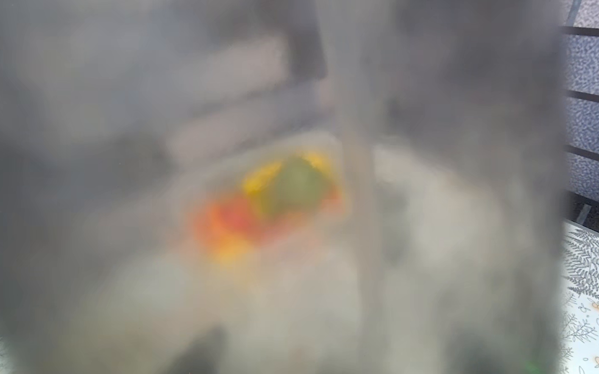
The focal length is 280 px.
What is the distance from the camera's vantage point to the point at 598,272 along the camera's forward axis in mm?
379

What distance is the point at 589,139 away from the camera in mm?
438

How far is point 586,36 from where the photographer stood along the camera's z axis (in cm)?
39.3

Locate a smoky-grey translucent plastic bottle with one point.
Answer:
(230, 148)

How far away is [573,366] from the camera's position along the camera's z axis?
302mm

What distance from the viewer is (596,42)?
38.5 cm

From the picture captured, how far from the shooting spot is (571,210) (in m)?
0.51

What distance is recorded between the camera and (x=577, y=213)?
0.50 m
